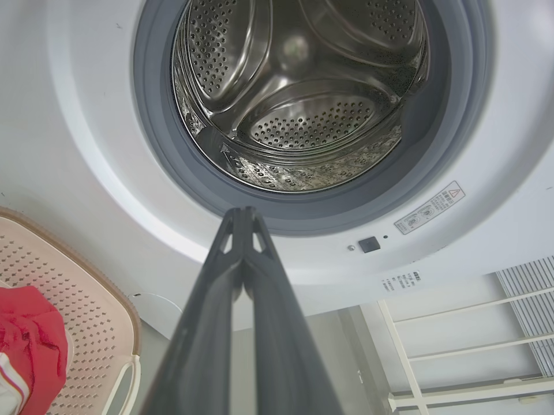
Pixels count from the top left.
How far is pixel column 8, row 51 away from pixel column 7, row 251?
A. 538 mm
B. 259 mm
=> B. 259 mm
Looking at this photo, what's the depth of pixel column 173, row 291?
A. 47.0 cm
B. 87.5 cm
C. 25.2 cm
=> A. 47.0 cm
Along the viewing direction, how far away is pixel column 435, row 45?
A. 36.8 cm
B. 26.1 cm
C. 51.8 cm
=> B. 26.1 cm
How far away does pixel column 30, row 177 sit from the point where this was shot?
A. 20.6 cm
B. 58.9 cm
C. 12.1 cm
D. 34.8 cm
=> D. 34.8 cm
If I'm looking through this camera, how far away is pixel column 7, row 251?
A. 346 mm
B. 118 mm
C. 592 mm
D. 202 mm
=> A. 346 mm
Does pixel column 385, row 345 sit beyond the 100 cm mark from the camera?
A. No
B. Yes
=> B. Yes
